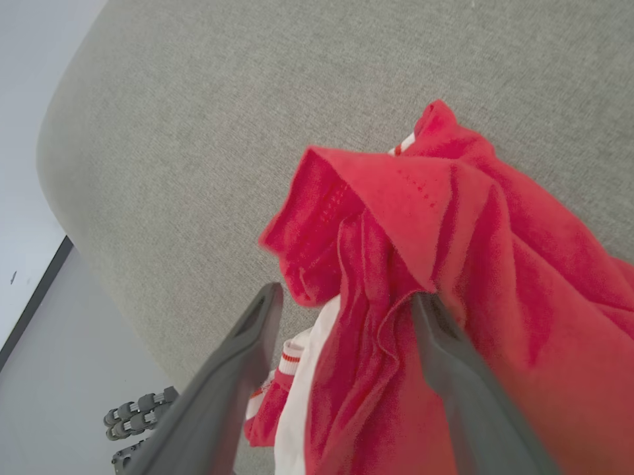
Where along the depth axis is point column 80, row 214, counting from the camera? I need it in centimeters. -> 30.4 cm
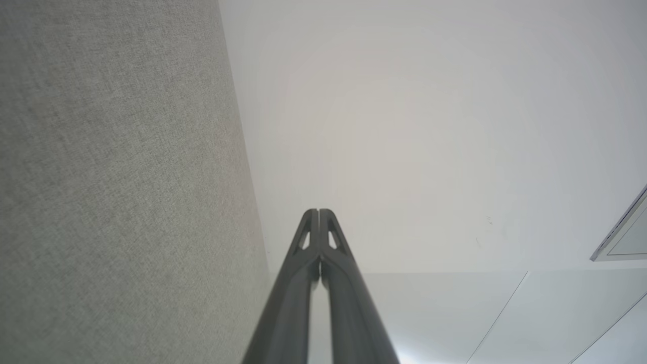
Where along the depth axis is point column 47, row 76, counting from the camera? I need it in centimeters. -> 11.3 cm
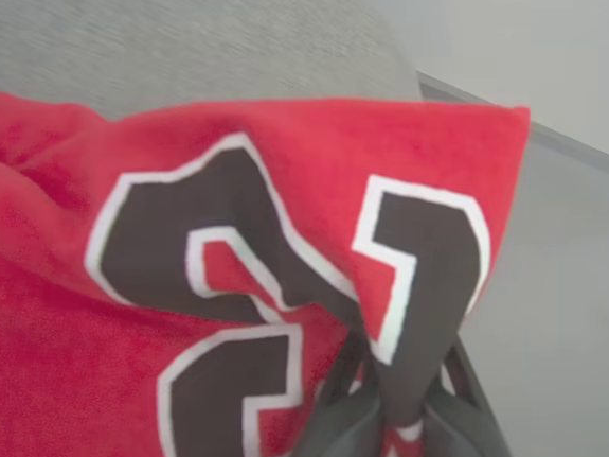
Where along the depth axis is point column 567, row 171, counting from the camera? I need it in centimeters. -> 78.3 cm
